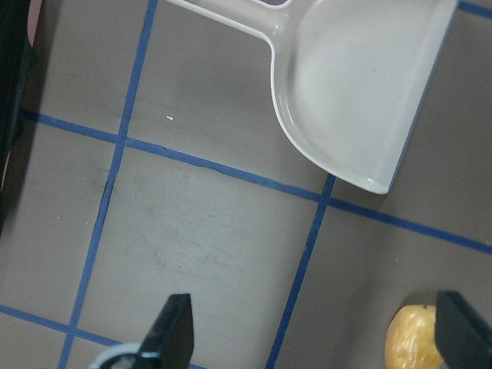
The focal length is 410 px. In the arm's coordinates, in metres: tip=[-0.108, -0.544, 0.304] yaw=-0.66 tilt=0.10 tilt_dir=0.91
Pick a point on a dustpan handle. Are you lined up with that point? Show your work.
Dustpan handle: pixel (230, 7)
Going straight down, the gripper lands at: (301, 203)
Gap right in the picture ~ -0.067 m
Gap up in the picture ~ 0.201 m
Picture right, in the arm's axes = (cos(yaw), sin(yaw)) = (cos(-0.66), sin(-0.66)) = (0.790, -0.613)
Picture up, in the arm's axes = (-sin(yaw), cos(yaw)) = (0.613, 0.790)
Move = gap right * picture right + gap up * picture up = -0.067 * (0.790, -0.613) + 0.201 * (0.613, 0.790) = (0.070, 0.200) m
New position = tip + move = (-0.108, -0.544) + (0.070, 0.200) = (-0.038, -0.344) m
Distance to move = sqrt(0.070**2 + 0.200**2) = 0.212 m
Lined up (within 0.02 m)? 0.212 >= 0.02, so no
